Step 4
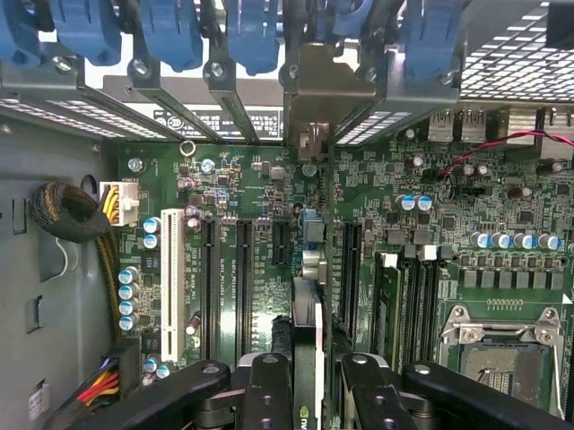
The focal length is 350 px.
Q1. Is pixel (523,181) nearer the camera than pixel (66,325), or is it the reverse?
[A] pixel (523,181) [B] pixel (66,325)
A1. [B]

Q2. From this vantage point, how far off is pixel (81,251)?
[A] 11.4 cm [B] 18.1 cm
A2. [B]

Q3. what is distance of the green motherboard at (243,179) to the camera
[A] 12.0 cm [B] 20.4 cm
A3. [B]

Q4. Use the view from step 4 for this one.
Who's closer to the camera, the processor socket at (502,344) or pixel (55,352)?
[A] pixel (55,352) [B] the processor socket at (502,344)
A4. [A]

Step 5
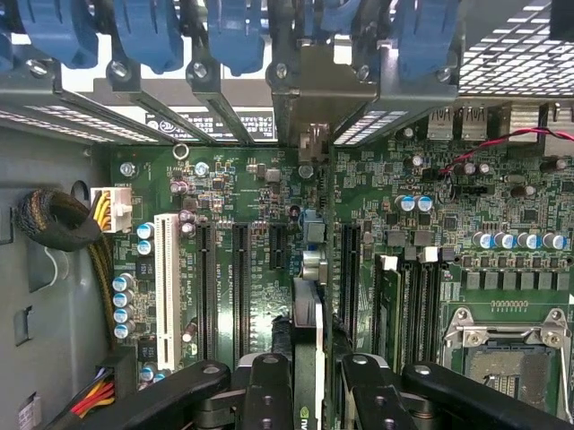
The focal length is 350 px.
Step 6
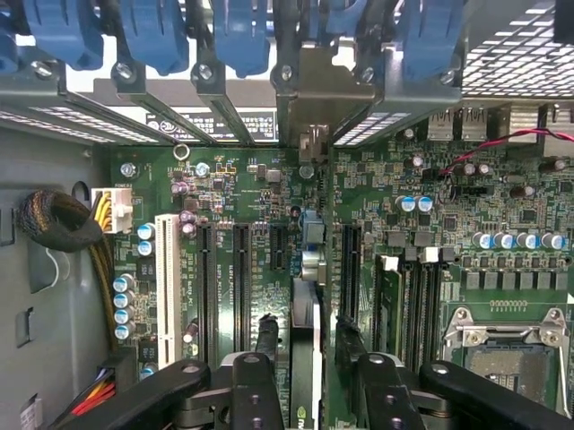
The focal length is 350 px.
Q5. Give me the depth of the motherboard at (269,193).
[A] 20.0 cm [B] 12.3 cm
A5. [A]

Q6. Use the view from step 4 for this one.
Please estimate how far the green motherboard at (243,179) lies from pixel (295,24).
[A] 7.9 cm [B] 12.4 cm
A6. [B]

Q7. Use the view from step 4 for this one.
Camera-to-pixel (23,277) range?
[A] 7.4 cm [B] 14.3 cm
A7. [B]

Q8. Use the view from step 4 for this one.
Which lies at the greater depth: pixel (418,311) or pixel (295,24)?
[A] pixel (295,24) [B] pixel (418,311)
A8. [B]

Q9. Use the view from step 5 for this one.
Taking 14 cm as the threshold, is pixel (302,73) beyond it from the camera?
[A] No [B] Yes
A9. [A]

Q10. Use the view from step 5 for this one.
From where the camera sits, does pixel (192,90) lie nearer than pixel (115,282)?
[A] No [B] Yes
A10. [B]

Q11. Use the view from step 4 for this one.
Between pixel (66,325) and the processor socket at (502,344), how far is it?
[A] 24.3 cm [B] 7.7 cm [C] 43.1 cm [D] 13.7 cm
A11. [A]

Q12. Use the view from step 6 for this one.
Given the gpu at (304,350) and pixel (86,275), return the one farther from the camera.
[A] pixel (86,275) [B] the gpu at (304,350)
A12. [A]

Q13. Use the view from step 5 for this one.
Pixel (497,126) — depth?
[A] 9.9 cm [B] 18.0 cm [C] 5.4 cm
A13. [B]

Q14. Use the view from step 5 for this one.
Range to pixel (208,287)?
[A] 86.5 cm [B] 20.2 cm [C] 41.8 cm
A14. [B]

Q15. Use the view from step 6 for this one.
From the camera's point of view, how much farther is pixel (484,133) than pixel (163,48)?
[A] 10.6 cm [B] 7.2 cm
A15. [A]

